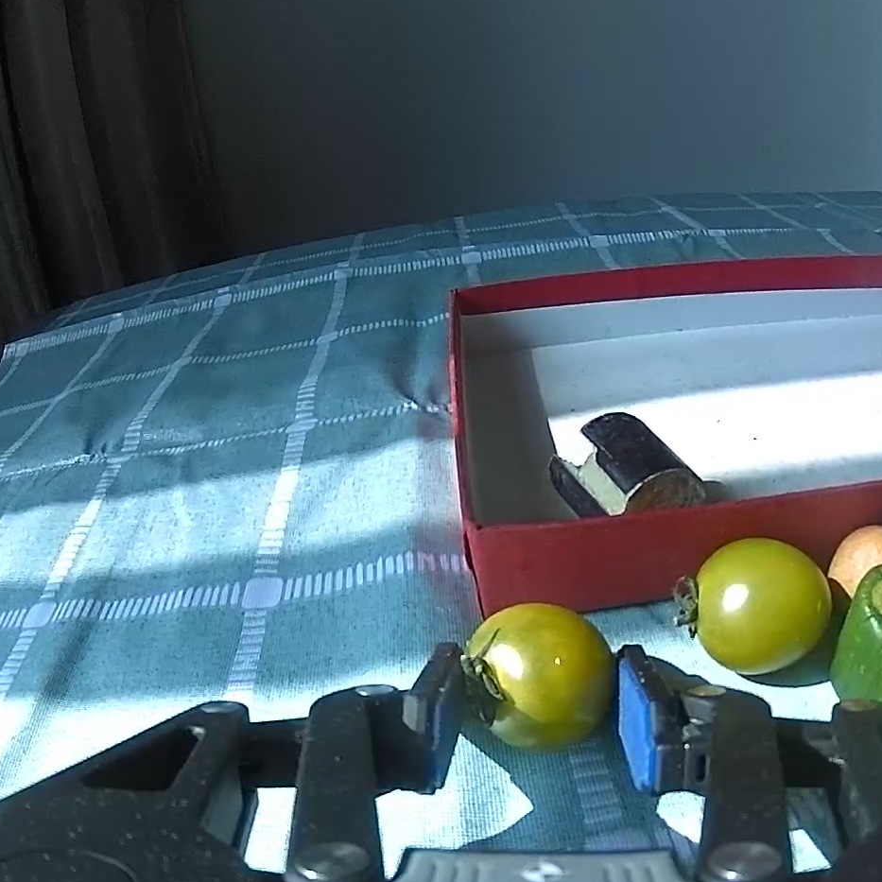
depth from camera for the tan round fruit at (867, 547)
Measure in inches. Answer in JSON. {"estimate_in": 6.9}
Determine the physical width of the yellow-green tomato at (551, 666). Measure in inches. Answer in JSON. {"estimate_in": 1.0}
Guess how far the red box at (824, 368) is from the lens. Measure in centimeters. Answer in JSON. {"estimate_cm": 30.3}
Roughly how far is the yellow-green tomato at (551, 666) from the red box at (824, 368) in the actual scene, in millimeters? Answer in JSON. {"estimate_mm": 226}
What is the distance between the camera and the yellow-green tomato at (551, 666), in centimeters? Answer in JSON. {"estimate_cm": 14.1}
